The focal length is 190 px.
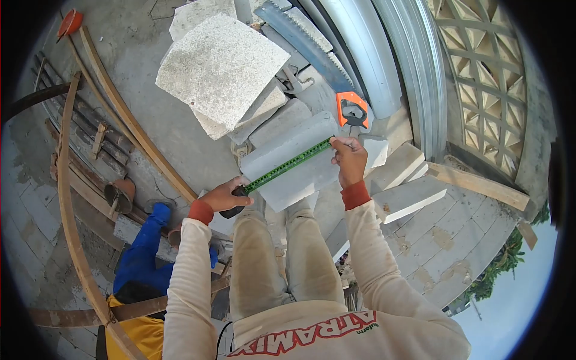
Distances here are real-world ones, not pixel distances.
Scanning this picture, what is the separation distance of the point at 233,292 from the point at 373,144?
3.507ft

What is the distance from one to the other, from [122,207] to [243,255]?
115.3 centimetres

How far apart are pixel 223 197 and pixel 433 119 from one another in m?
1.286

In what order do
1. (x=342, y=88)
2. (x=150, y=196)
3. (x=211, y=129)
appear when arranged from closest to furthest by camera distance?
1. (x=211, y=129)
2. (x=342, y=88)
3. (x=150, y=196)

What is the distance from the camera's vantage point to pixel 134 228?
1079 millimetres

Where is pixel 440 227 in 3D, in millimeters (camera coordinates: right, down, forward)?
(1272, 338, 1044)

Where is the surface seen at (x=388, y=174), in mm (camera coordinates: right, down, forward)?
(742, -74, 1134)

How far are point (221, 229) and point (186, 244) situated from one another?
34.27 inches

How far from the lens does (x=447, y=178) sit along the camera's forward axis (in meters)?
1.065

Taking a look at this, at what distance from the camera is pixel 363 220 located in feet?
1.232

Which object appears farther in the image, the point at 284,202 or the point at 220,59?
the point at 284,202

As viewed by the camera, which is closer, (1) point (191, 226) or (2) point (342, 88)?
(1) point (191, 226)

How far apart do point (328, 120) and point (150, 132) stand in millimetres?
993

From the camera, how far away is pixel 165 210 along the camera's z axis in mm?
1084

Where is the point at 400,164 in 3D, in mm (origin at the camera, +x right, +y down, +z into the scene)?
(825, -141, 1084)

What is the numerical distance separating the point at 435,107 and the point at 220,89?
1208 millimetres

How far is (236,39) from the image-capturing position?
261mm

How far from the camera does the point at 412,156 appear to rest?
1047 mm

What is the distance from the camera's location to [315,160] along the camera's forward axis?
53.1 cm

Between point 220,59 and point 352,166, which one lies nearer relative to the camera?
point 220,59

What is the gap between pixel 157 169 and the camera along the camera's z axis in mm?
978

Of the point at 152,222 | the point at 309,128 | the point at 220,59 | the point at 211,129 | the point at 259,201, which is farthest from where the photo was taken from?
the point at 152,222

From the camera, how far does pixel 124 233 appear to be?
1047mm
